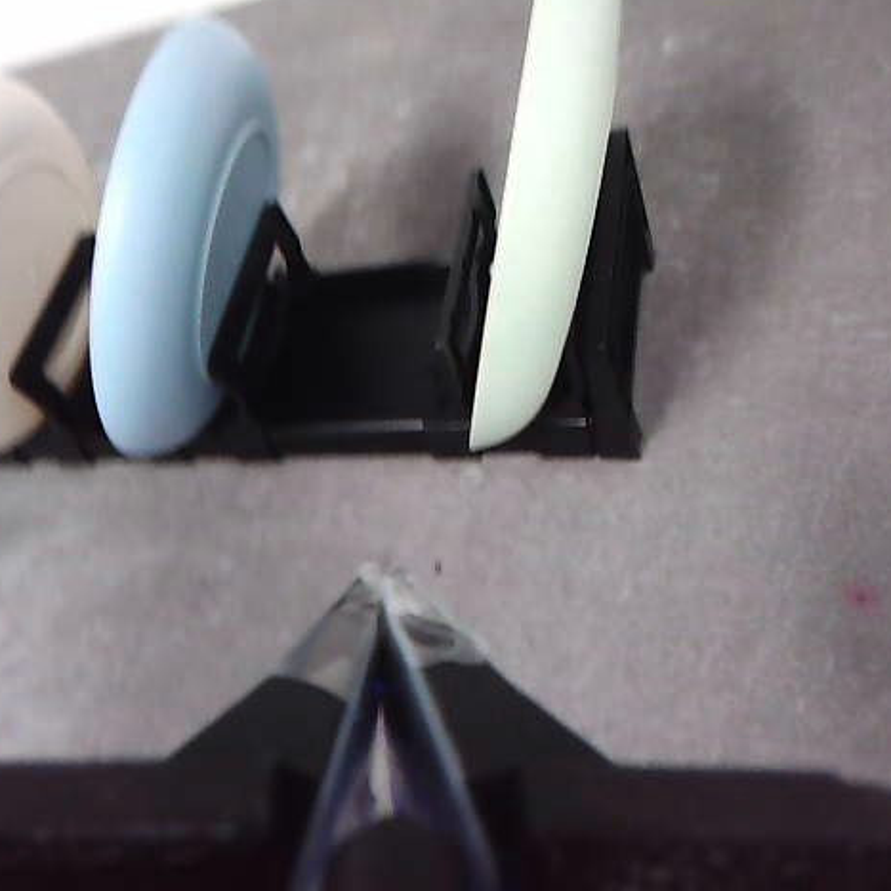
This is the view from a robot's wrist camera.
How much should the hand move up or down, in its own frame, to line up with the blue plate located at (191, 180)?
A) 44 millimeters up
B) 44 millimeters down
Answer: A
What's the forward offset of the blue plate located at (191, 180) from the fingertips along the tool axis?
A) 720 millimeters
B) 1326 millimeters
C) 212 millimeters
D) 391 millimeters
Answer: C
Sideways distance, fingertips to the blue plate located at (191, 180)?
A) 69 millimeters to the left
B) 69 millimeters to the right
Answer: A
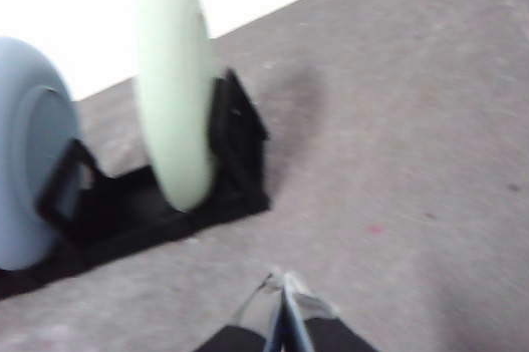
What's the forward offset of the blue plate located at (16, 124) from the fingertips along the tool axis?
A) 1746 millimeters
B) 873 millimeters
C) 437 millimeters
D) 218 millimeters
Answer: D
Sideways distance, fingertips to the blue plate located at (16, 124)?
A) 197 millimeters to the left
B) 197 millimeters to the right
Answer: A
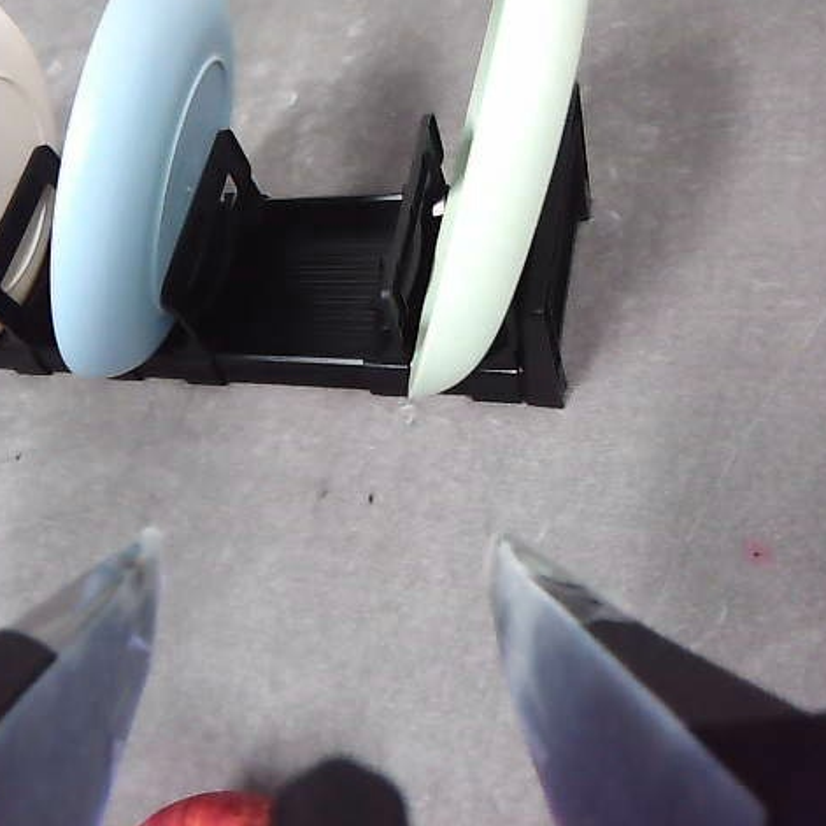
What's the forward offset of the blue plate located at (151, 107) from the fingertips along the tool axis?
A) 197 millimeters
B) 81 millimeters
C) 126 millimeters
Answer: A
Sideways distance, fingertips to the blue plate located at (151, 107)?
A) 64 millimeters to the left
B) 64 millimeters to the right
Answer: A
